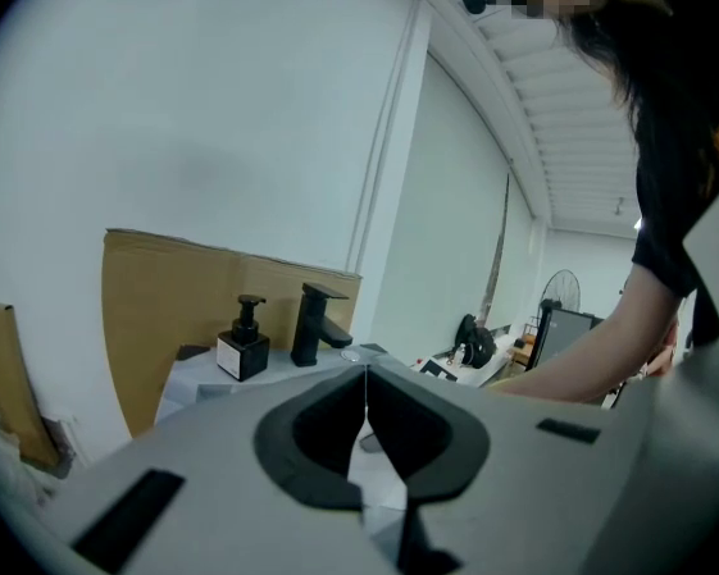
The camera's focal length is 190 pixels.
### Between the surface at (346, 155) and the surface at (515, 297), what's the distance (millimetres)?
It comes to 3257 millimetres.

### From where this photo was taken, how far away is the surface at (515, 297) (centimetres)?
About 251.8 centimetres.

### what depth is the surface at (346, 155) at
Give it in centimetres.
Approximately 46.0 centimetres.

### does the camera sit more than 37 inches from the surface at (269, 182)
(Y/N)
N.

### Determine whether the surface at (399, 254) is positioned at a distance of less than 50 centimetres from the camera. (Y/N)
N.

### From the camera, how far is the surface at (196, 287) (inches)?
About 12.6 inches.

